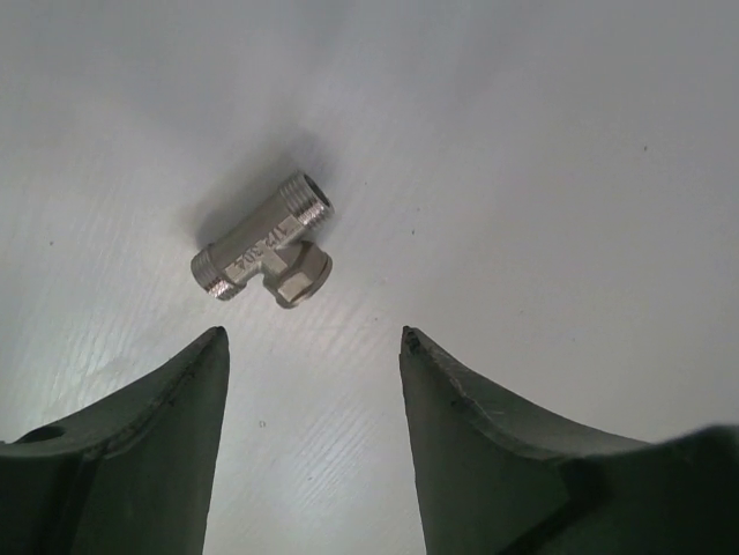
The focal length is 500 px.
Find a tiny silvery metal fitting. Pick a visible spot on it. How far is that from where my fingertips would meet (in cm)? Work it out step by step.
Where the fingertips would meet: at (313, 338), depth: about 14.9 cm
Tiny silvery metal fitting: at (263, 249), depth: about 17.3 cm
Ahead = object depth - fingertip depth = 17.3 - 14.9 = 2.4 cm
Right of the fingertips: about -1.8 cm
Down from the fingertips: about -2.8 cm
Straight-line distance = sqrt(ahead^2 + right^2 + down^2) = sqrt(2.4^2 + (-1.8)^2 + (-2.8)^2) = 4.1 cm
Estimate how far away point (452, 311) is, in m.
0.220
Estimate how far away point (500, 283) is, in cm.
21.4
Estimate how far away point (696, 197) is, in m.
0.204
